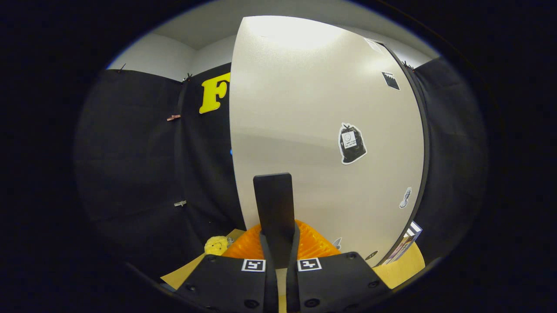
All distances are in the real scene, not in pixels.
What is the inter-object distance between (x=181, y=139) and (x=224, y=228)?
767mm

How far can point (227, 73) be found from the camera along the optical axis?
2.401ft

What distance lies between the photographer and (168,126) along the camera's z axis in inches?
28.12

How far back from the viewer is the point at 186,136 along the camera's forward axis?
798mm

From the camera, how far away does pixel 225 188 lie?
2.645ft

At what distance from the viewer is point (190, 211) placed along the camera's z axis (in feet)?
2.565

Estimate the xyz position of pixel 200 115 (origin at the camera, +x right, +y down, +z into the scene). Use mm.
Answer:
(-535, -353, 782)

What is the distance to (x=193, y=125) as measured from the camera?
0.792 meters

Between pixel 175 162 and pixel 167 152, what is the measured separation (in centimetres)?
9.6

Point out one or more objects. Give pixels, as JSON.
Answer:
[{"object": "small square sticker", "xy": [253, 265]}]

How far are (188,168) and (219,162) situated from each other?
0.832ft

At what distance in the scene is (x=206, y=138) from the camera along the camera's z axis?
79.3 cm

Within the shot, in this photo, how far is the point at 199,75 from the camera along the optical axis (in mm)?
763

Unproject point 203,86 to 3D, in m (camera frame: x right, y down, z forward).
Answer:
(-0.561, -0.621, 0.762)

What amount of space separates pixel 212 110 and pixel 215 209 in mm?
737
